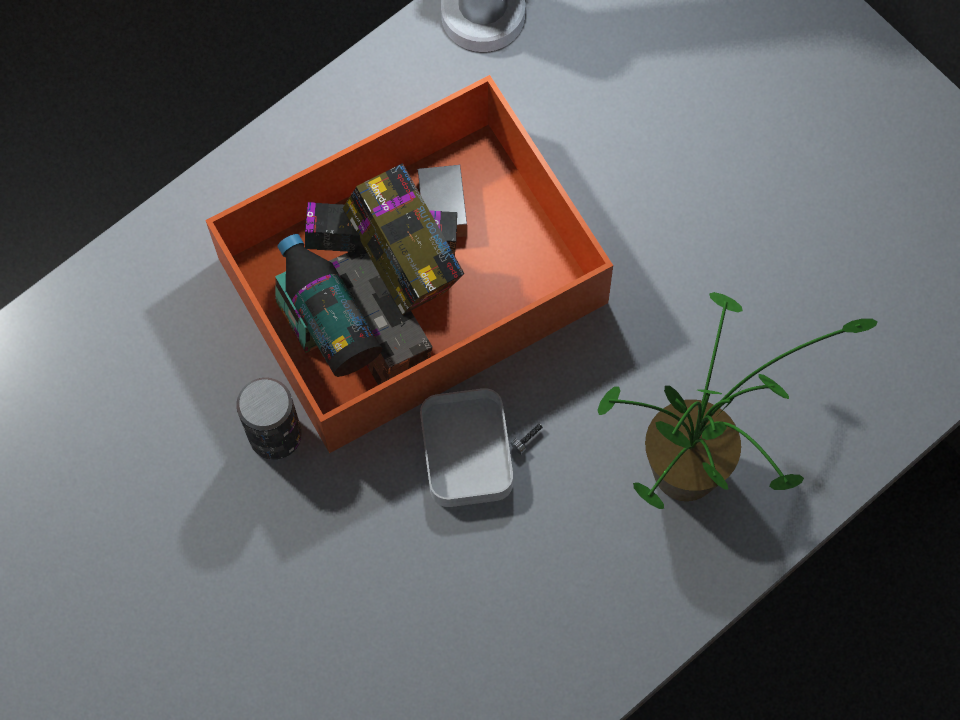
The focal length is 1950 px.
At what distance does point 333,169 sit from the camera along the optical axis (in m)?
2.428

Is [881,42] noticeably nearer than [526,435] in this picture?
No

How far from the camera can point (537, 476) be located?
2.385 meters

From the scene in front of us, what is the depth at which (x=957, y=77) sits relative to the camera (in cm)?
255.0

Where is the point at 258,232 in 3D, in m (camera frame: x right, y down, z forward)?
(-0.280, -0.161, 2.469)

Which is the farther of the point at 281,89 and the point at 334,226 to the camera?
the point at 281,89

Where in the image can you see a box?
[444,192]

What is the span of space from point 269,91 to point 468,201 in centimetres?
119.7

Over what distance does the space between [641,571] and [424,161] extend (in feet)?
1.995

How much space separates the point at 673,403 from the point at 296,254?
1.613ft

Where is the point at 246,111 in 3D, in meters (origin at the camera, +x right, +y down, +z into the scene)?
(-0.431, -0.458, 3.597)

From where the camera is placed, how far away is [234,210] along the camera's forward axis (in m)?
2.383

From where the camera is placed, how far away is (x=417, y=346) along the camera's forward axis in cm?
234.9

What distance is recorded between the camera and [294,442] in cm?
237.4

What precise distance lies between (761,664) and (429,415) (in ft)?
3.489

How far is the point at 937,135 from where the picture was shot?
2.541 meters

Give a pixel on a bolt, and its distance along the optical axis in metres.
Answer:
(520, 444), 2.380 metres

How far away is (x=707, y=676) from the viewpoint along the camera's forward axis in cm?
321.9

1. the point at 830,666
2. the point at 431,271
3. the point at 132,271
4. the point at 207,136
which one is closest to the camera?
the point at 431,271
